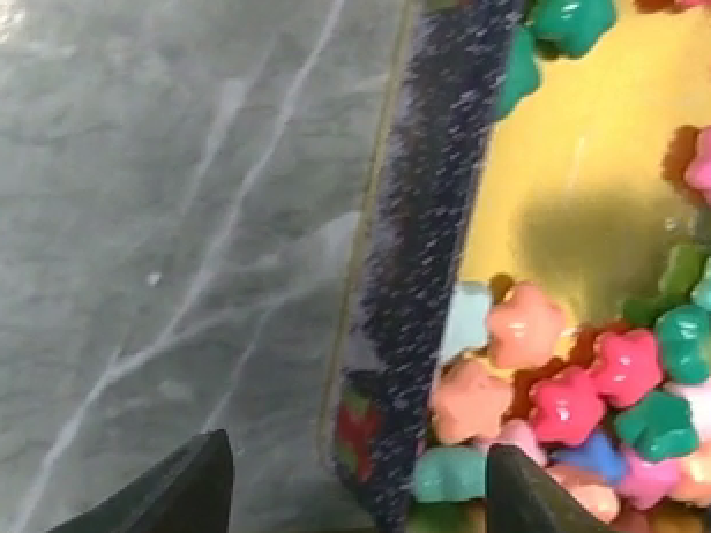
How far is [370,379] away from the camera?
0.215 m

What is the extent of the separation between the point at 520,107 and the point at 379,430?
0.315 ft

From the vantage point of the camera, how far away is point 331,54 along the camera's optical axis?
228 millimetres

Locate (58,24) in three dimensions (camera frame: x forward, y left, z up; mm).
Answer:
(205, 65, 53)

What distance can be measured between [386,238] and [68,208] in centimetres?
7.4

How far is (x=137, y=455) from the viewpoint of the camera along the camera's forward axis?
0.743ft

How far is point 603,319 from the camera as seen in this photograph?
0.265 metres

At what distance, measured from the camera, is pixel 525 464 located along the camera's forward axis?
0.412 feet

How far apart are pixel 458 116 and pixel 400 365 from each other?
2.18 inches

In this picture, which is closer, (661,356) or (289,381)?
(289,381)

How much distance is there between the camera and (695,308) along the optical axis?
0.264 metres

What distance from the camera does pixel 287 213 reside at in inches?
9.07

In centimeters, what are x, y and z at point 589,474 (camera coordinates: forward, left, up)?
(24.8, -6.6, -5.8)

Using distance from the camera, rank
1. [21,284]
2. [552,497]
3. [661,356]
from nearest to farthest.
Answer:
[552,497]
[21,284]
[661,356]

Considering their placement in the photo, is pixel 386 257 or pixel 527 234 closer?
pixel 386 257

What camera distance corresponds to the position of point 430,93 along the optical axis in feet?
0.689

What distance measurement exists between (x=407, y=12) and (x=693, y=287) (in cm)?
12.2

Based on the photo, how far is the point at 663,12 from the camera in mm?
255

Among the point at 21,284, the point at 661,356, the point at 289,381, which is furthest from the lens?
the point at 661,356

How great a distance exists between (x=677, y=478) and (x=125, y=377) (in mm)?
164

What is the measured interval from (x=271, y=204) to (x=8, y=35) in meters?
0.069

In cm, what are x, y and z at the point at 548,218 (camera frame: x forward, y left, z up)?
(25.2, -5.4, 1.3)

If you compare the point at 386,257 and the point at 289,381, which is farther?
the point at 289,381
